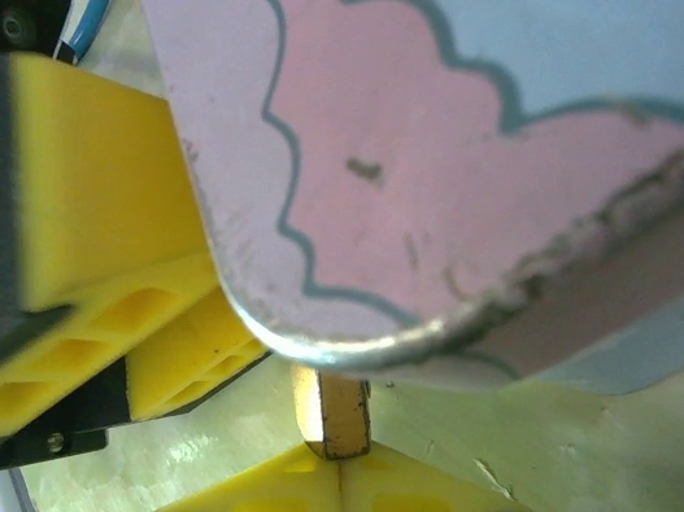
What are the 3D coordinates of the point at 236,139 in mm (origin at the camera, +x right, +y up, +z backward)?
(-11, 12, -52)

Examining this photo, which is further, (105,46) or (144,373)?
(105,46)

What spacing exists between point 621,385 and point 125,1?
0.283 meters

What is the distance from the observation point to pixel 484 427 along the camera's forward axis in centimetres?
9.6

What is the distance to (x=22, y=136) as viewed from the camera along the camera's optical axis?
0.062 meters

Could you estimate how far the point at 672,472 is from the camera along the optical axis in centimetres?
7.7

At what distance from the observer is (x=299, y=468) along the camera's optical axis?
0.077 metres

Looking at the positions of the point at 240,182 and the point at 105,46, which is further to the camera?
the point at 105,46

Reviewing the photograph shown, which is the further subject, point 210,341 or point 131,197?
point 210,341

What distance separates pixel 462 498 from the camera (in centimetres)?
6.8

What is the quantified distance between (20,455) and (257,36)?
10.2 cm

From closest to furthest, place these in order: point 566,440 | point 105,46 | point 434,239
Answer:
point 434,239 → point 566,440 → point 105,46

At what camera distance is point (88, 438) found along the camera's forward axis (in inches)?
4.85

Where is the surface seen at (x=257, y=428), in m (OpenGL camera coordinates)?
(-0.022, -0.045, -0.130)

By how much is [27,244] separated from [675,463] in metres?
0.096

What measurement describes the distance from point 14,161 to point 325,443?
2.30 inches

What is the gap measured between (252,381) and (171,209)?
0.257 ft

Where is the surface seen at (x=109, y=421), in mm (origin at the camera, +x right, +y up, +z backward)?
(-52, -37, -111)

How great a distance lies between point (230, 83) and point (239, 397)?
0.334 ft

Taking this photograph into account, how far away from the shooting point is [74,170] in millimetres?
62

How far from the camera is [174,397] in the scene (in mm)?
119

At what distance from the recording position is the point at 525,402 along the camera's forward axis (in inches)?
3.64

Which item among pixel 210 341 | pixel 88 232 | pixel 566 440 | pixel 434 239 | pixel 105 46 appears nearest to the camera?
pixel 434 239
